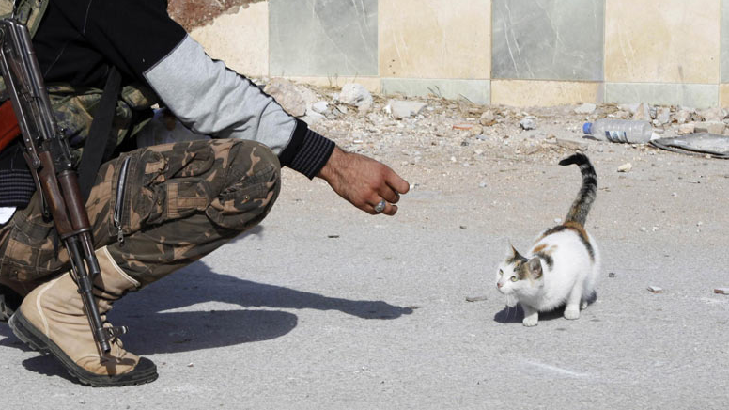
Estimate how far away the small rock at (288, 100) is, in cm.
613.3
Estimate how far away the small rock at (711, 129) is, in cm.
580.1
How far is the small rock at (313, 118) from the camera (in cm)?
610.5
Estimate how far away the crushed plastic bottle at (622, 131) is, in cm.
571.1
